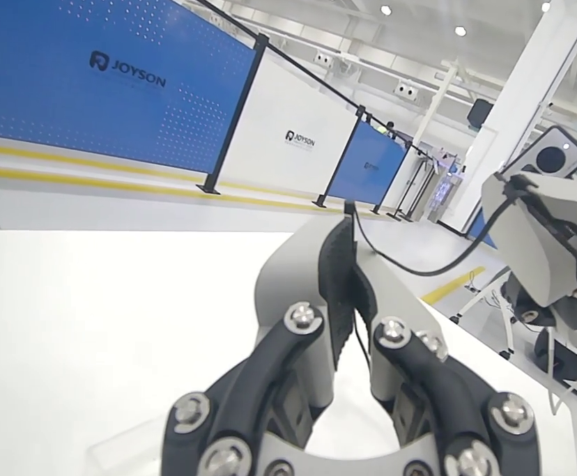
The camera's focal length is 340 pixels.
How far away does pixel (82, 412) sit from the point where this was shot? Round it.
Approximately 0.2 m
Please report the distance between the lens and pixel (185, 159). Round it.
Approximately 2.4 m
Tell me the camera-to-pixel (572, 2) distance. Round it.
Approximately 2.8 m
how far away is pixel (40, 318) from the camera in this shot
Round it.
Approximately 0.3 m
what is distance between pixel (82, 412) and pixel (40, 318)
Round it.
Approximately 0.1 m
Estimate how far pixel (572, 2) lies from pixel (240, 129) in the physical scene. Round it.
Approximately 3.5 m
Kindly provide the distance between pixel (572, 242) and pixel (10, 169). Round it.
Approximately 2.3 m
